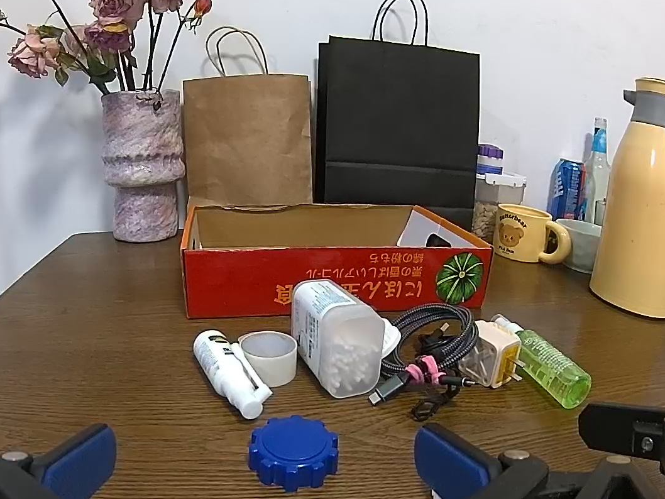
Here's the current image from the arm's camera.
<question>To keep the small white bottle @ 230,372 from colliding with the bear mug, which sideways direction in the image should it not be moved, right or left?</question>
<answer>right</answer>
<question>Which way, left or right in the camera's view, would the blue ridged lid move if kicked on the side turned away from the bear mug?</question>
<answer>right</answer>
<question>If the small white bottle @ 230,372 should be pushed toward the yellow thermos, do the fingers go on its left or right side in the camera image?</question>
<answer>left</answer>
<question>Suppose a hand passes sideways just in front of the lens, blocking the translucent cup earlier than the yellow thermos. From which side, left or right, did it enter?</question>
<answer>left</answer>
